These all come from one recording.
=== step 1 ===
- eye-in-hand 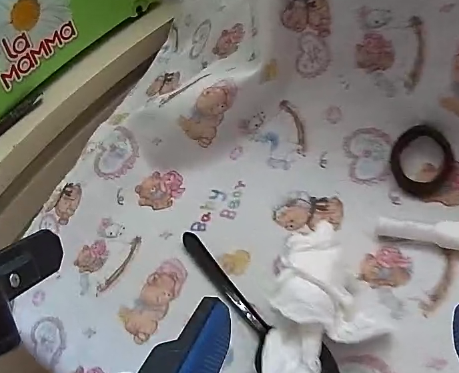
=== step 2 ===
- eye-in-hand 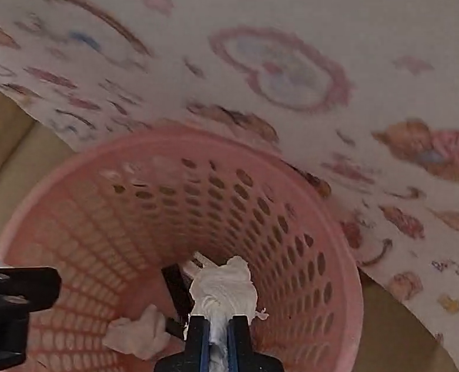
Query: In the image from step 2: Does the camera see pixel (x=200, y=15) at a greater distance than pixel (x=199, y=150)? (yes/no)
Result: No
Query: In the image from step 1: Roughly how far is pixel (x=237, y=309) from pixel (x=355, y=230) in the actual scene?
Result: Around 6.9 cm, point to point.
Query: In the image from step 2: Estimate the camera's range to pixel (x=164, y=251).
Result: Roughly 38.3 cm from the viewpoint.
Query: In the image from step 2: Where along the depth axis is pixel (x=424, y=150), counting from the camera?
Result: 8.6 cm, roughly.
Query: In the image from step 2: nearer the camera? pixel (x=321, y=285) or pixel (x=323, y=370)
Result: Pixel (x=323, y=370), I think.
